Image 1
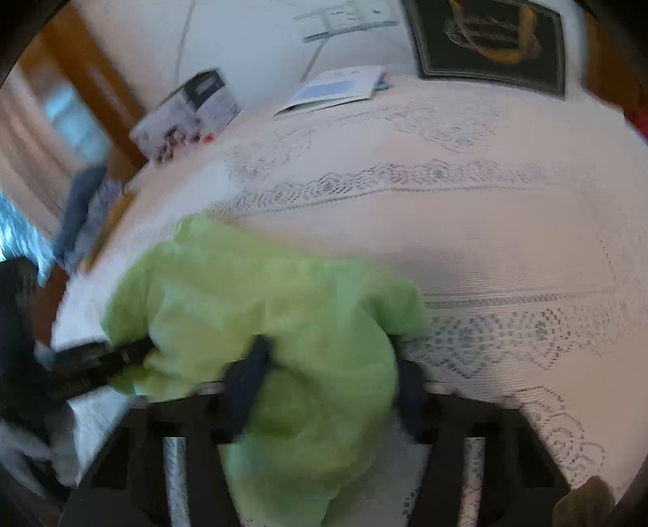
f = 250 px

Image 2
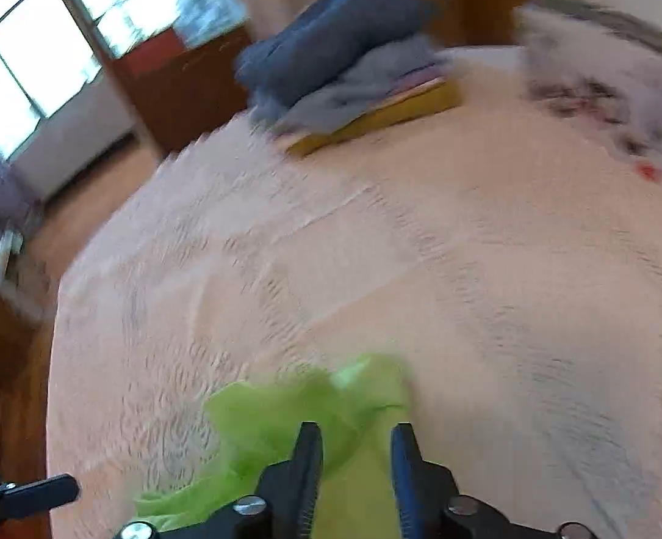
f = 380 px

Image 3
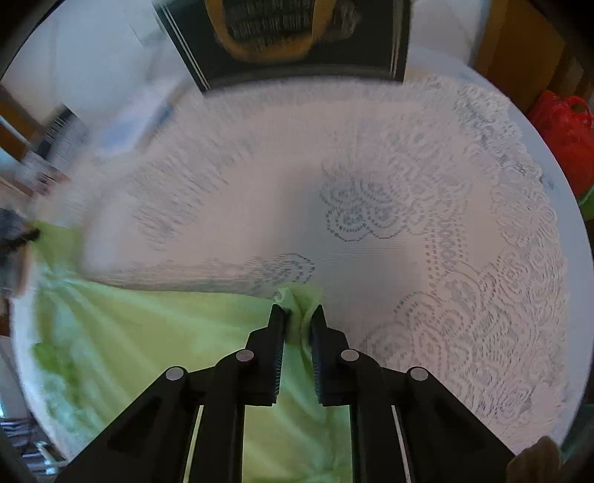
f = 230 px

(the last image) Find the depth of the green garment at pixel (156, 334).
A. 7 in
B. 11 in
A
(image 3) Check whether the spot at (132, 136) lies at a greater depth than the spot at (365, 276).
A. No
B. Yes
B
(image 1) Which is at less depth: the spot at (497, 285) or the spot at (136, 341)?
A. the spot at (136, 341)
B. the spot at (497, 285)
B
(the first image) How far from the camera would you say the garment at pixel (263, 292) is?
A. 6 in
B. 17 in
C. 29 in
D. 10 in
A
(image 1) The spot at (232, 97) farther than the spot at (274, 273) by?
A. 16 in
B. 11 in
B
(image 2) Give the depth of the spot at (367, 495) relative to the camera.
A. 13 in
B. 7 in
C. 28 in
B
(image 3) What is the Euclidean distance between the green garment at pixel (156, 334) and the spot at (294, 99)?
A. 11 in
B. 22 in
A
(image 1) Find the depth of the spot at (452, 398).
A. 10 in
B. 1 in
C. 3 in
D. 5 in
C
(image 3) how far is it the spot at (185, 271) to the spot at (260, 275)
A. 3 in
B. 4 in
A
